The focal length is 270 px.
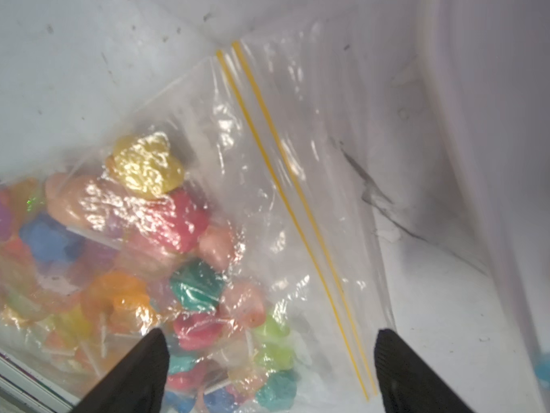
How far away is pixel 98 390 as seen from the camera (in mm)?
70

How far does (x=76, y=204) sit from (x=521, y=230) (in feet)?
0.522

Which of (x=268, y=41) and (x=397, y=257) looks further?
(x=397, y=257)

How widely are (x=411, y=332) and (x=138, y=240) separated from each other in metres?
0.130

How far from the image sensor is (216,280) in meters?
0.121

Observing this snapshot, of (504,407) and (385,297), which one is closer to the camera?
(385,297)

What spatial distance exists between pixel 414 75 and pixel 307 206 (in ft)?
0.170

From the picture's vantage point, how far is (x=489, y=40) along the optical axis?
0.066 metres

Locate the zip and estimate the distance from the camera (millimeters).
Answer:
[291,211], 103 millimeters

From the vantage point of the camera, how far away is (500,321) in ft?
0.402

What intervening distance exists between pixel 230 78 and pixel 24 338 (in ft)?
0.593

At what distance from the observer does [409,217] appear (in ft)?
0.329

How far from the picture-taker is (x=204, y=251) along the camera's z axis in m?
0.113

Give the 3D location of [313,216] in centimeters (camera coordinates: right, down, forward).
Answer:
(1.5, 0.3, 10.4)

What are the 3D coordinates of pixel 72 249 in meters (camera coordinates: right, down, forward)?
(-0.083, 0.016, 0.112)

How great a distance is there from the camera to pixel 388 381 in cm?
8.9

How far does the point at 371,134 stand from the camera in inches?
3.37

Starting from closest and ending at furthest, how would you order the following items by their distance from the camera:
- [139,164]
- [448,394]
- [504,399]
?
[448,394] < [139,164] < [504,399]
